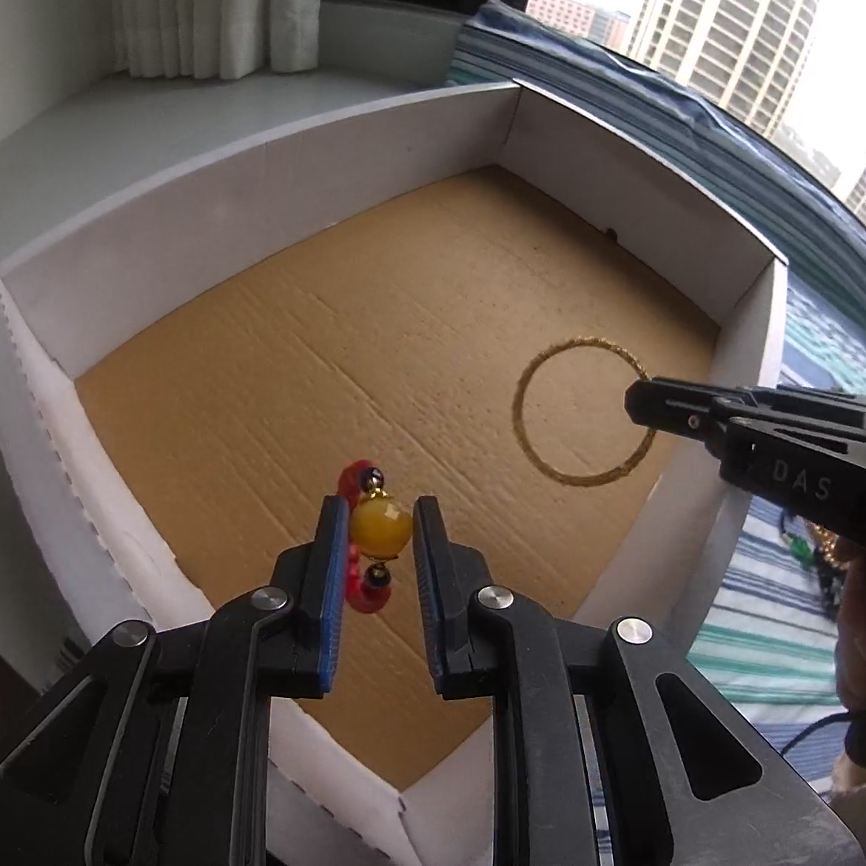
what depth is the box at
No need to be exact.
~21 cm

